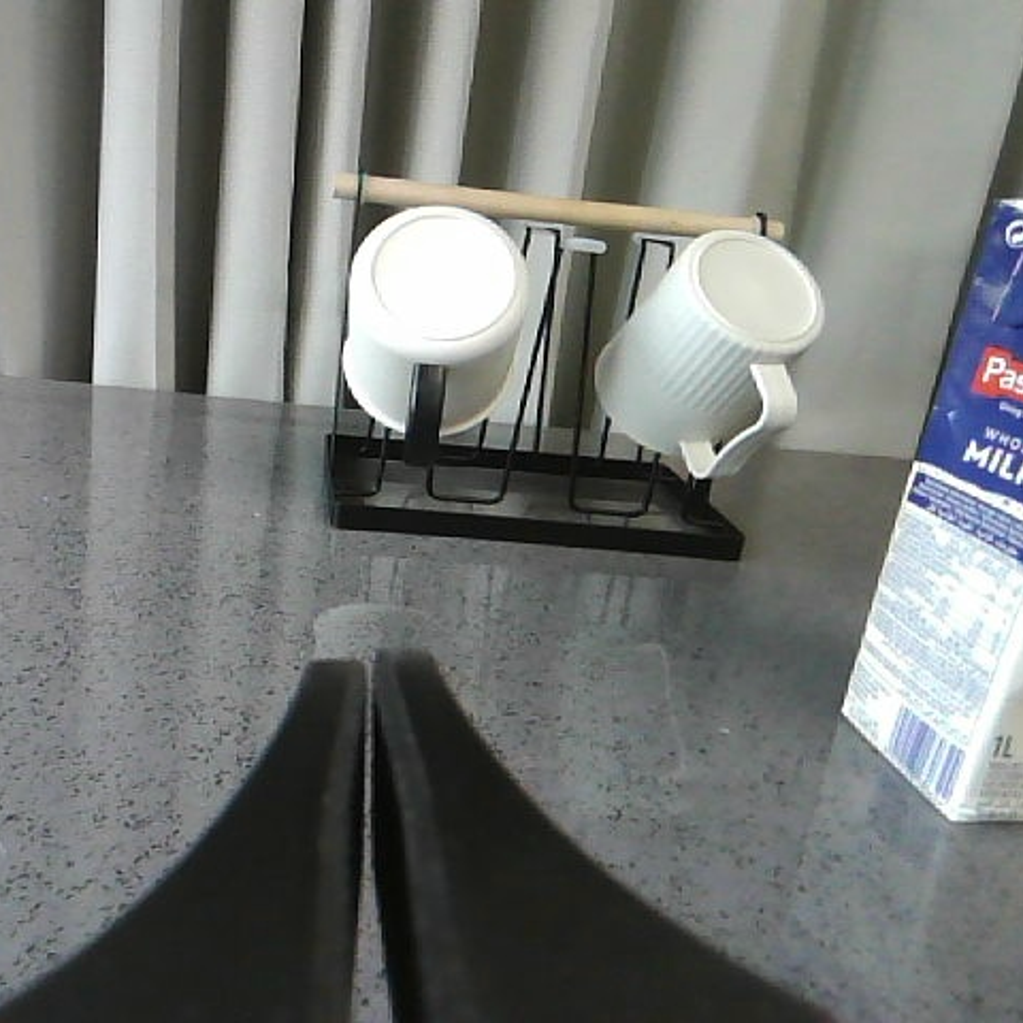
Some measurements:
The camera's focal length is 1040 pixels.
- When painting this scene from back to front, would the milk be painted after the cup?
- Yes
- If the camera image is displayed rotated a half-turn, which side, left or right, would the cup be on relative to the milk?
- Right
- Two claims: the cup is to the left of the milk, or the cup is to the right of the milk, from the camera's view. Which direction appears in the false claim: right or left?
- Right
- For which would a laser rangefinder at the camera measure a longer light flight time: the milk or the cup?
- The cup
